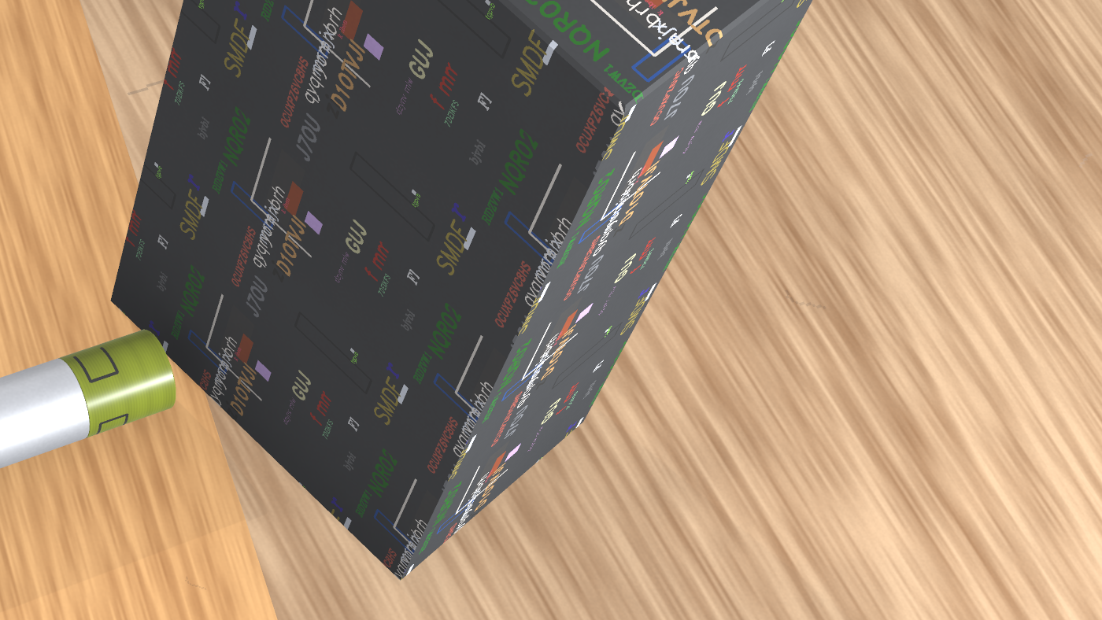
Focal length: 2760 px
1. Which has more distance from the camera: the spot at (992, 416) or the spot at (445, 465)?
spot at (992, 416)
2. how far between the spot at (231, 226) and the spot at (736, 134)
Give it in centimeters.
10.6
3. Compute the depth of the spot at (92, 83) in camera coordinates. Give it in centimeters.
65.1
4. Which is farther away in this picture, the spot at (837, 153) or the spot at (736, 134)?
spot at (837, 153)
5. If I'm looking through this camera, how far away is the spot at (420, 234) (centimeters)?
52.0
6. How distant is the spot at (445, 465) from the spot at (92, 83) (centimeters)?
15.1
